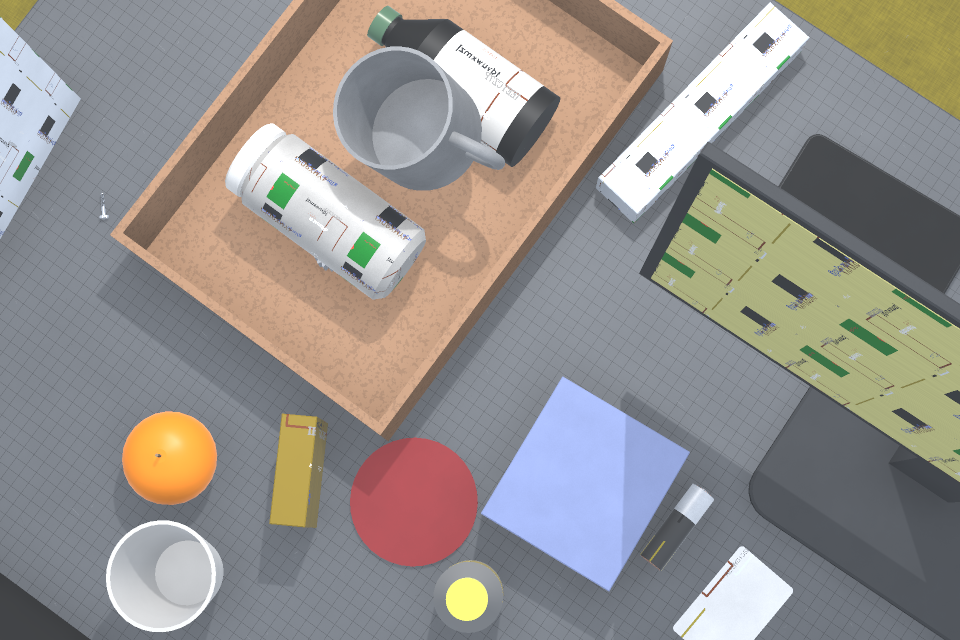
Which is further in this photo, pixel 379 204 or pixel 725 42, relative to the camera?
pixel 725 42

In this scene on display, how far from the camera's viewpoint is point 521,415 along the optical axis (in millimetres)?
1177

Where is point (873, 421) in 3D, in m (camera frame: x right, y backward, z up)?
(0.270, -1.007, -0.070)

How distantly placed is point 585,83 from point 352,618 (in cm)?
47.3

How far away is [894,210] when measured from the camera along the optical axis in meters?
1.187

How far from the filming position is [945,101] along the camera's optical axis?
6.955 feet

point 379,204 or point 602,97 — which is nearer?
point 379,204

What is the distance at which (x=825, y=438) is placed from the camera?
3.804 ft

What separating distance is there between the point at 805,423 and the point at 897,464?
0.250 feet

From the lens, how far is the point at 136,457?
1115 millimetres

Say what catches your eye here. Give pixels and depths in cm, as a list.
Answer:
- battery [677, 526]: 114.1 cm

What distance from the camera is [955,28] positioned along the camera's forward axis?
7.006ft

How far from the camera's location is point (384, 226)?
1117mm

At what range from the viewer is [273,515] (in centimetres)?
110.1

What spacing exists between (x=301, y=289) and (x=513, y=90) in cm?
23.5

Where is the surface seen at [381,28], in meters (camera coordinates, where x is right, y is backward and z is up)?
(-0.079, -1.173, 0.233)

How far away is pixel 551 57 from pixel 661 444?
33.8cm
